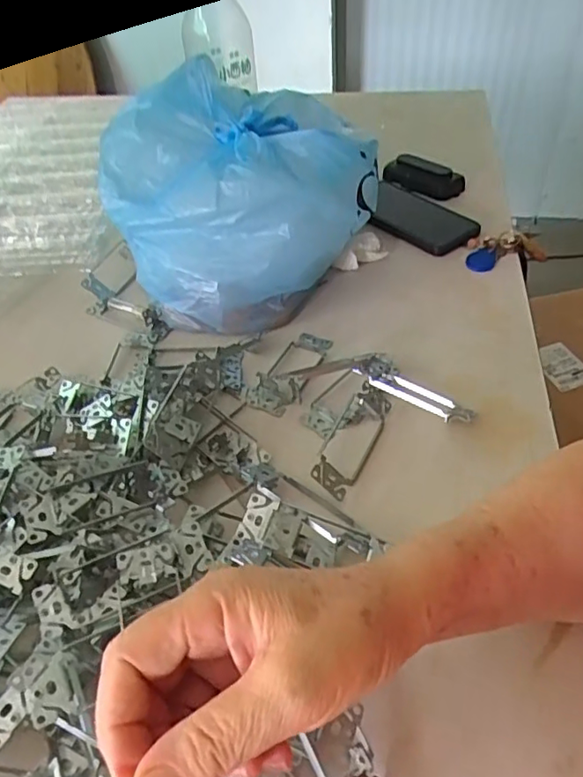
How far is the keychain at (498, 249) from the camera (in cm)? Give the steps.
Endpoints: (468, 244), (546, 259)
Real size ≈ 8.8 cm
Size in pixels = sqrt((546 - 468)^2 + (259 - 244)^2) = 79 px
Focal length ≈ 570 px
Distance = focal length * real size / size in pixels = 570 * 8.8 / 79 = 63.5 cm
